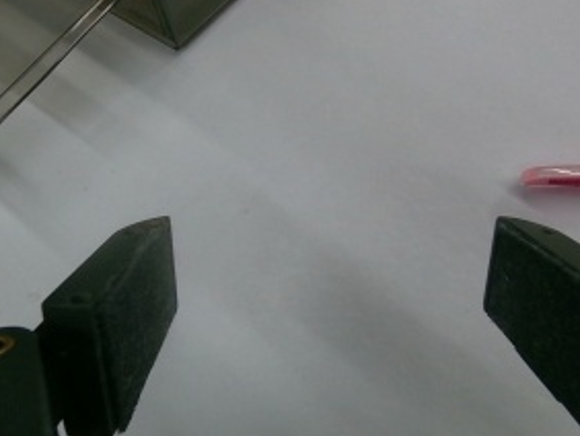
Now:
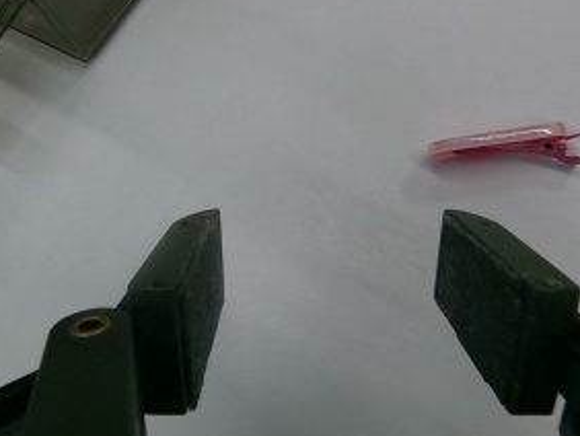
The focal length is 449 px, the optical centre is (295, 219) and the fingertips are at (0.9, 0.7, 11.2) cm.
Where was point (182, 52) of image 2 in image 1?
[273, 53]
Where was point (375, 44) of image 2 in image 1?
[469, 69]
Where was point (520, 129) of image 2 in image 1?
out of view
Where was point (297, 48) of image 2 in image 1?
[390, 63]
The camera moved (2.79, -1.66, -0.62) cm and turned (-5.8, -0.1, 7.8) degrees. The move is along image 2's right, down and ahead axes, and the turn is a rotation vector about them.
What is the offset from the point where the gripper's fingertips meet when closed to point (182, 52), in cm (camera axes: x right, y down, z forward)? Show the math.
Match in image 1: (273, 53)
Lens distortion: small
Corrected for the turn = (273, 53) rotated by (5.8, 0.1, -7.8) degrees = (246, 4)
Disparity in x = 246 - 182 = 64 px
Pixels from centre = 246 - 295 = -49 px
Depth = (focal length · move right - pixels from centre · move ahead) / disparity = (449 · 2.79 - (-49) · (-0.62)) / 64 = (1252.71 - 30.38) / 64 = 1222.33 / 64 = 19.1 cm
Right of the camera = (x - centre x) · depth / focal length = (182 - 295) · 19.1 / 449 = -4.8 cm
Down from the camera = (y - centre y) · depth / focal length = (52 - 219) · 19.1 / 449 = -7.1 cm
Offset = (right, down, depth) - fingertips = (-4.8, -7.1, 19.1) - (0.9, 0.7, 11.2) = (-5.7, -7.8, 7.9) cm
Between the fingers? no
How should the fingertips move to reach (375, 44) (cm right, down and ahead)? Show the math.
Match in image 1: (469, 69)
Lens distortion: small
Corrected for the turn = (469, 69) rotated by (5.8, 0.1, -7.8) degrees = (451, -7)
Disparity in x = 451 - 375 = 76 px
Pixels from centre = 451 - 295 = 156 px
Depth = (focal length · move right - pixels from centre · move ahead) / disparity = (449 · 2.79 - 156 · (-0.62)) / 76 = (1252.71 - (-96.72)) / 76 = 1349.43 / 76 = 17.8 cm
Right of the camera = (x - centre x) · depth / focal length = (375 - 295) · 17.8 / 449 = 3.2 cm
Down from the camera = (y - centre y) · depth / focal length = (44 - 219) · 17.8 / 449 = -6.9 cm
Offset = (right, down, depth) - fingertips = (3.2, -6.9, 17.8) - (0.9, 0.7, 11.2) = (2.3, -7.6, 6.6) cm
Between the fingers? no
